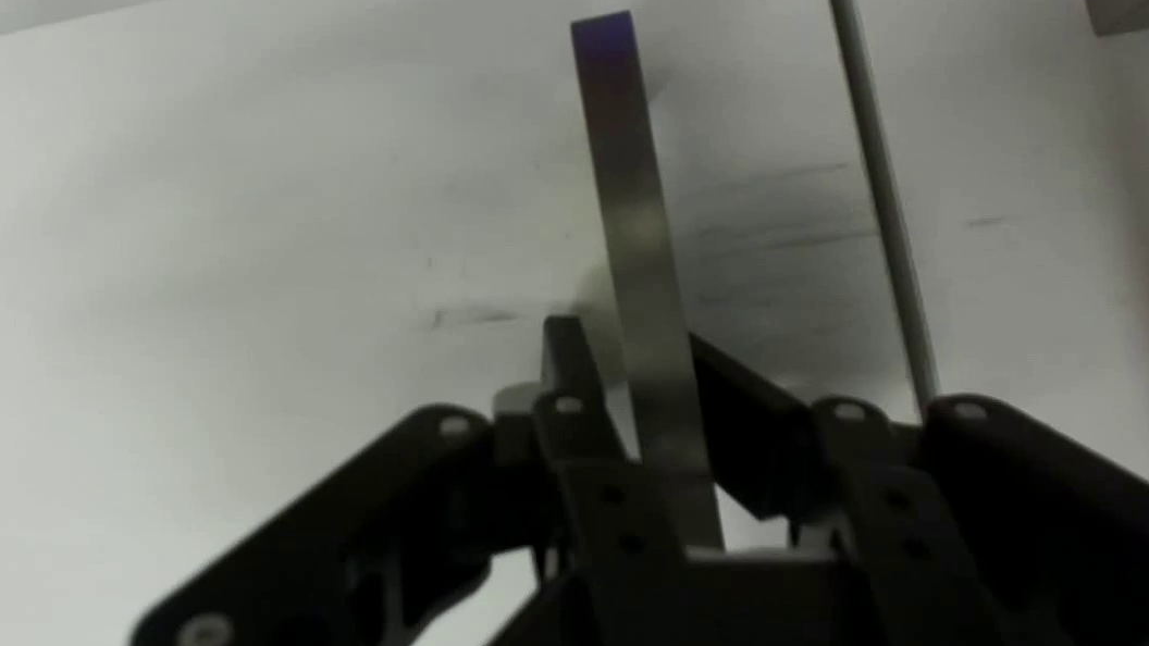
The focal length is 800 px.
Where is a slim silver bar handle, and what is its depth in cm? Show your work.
Location: (628, 154)
Edges: (613, 289), (677, 278)
Span in the image = √((677 − 613)² + (289 − 278)²) = 65 px
Real span ≈ 1.2 cm
Distance from the camera = focal length × real span / span in the image = 800 × 1.2 / 65 = 14.8 cm
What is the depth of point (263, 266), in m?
0.199
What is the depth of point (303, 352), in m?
0.195
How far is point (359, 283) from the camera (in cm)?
19.4
